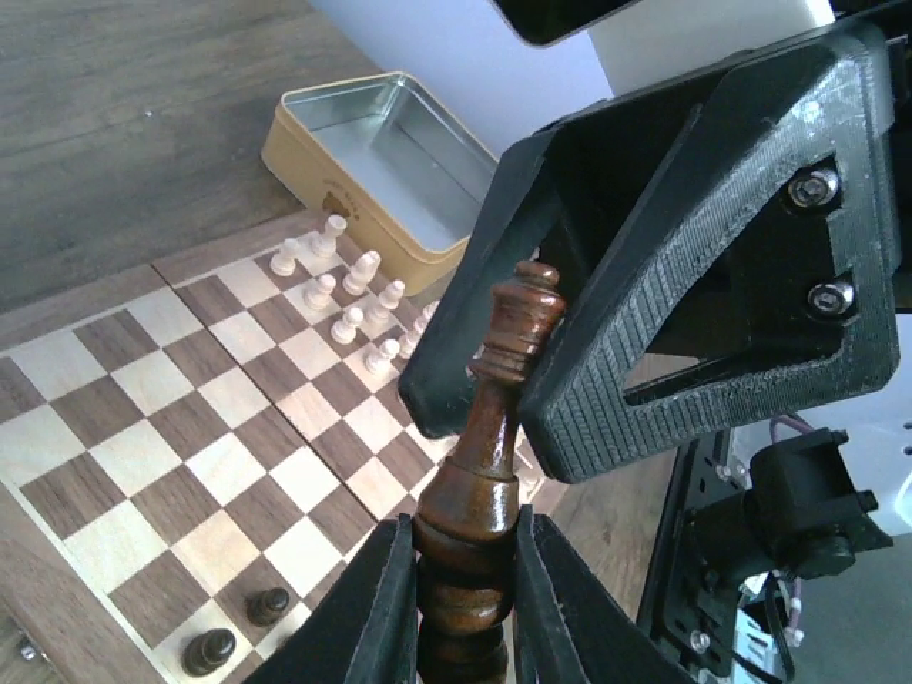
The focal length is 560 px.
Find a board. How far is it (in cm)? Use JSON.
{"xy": [207, 452], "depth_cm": 29.3}
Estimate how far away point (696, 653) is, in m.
0.41
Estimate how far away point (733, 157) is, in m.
0.09
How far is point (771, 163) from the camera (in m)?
0.09
